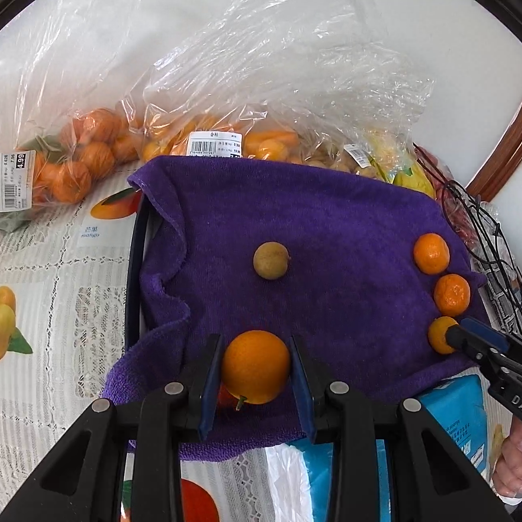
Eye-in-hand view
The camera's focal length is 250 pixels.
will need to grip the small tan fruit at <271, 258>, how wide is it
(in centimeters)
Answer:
2.4 cm
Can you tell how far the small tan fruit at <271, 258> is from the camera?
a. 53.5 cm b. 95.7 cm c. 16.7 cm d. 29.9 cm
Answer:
c.
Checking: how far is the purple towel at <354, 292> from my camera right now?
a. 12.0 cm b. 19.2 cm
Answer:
b.
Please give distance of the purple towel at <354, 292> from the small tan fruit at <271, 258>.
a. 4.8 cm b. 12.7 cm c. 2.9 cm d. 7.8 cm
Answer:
d.
